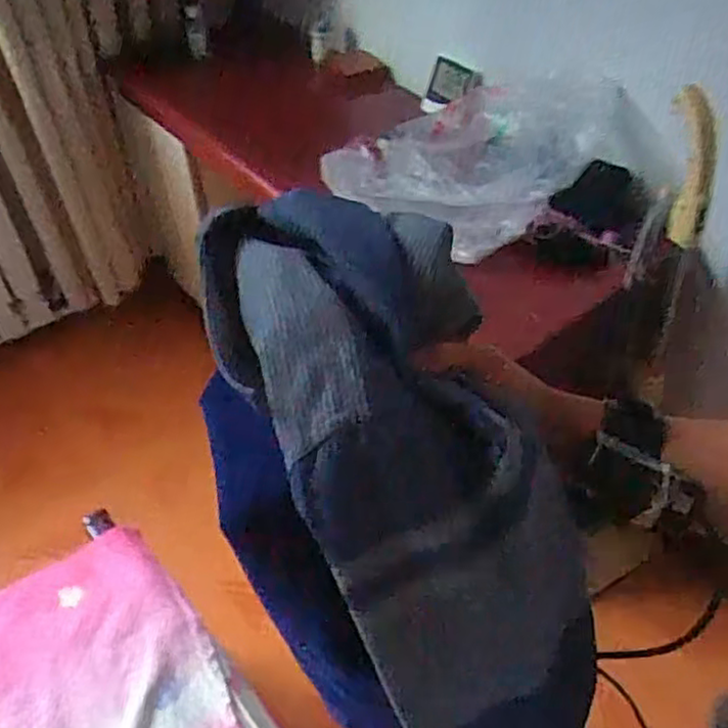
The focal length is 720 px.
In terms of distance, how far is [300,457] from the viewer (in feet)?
1.174

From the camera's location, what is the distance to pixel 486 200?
3.577ft

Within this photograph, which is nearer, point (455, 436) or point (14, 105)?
point (455, 436)

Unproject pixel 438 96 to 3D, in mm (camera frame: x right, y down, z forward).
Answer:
(138, -496, 1328)

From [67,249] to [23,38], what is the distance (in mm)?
485

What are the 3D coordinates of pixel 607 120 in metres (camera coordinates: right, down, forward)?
(0.362, -0.362, 1.062)

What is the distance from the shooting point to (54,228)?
163.5cm

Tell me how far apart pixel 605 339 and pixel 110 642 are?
789 mm

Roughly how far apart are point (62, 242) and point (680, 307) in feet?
4.343

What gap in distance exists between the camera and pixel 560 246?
1.066 metres

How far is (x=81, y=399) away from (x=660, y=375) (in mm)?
1347

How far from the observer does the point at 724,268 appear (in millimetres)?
1069

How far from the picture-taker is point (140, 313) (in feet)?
5.844

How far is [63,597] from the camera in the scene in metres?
0.888

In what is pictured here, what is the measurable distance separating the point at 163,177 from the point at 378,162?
62.5 centimetres

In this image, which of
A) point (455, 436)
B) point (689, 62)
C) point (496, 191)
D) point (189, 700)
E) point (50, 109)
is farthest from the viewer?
point (50, 109)

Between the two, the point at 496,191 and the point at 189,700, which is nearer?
the point at 189,700

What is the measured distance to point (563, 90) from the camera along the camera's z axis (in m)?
1.098

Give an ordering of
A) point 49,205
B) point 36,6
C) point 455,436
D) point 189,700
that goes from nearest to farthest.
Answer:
point 455,436, point 189,700, point 36,6, point 49,205

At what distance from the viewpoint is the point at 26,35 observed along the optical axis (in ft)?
4.342

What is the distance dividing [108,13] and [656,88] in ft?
2.928

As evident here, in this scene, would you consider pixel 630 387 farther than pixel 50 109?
No

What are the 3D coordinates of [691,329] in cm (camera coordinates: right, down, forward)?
(51.6, -5.4, 112.8)
